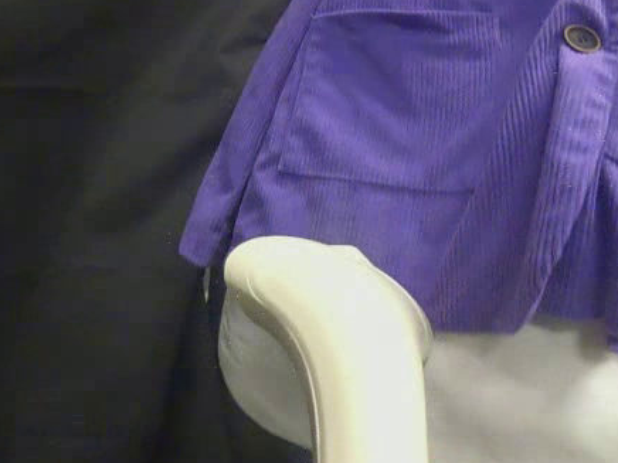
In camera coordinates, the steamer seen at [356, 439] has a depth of 10.9 centimetres.
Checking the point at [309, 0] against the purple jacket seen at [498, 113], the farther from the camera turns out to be the point at [309, 0].
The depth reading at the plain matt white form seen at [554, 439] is 20.8 centimetres.
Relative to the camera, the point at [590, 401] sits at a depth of 20.1 centimetres.
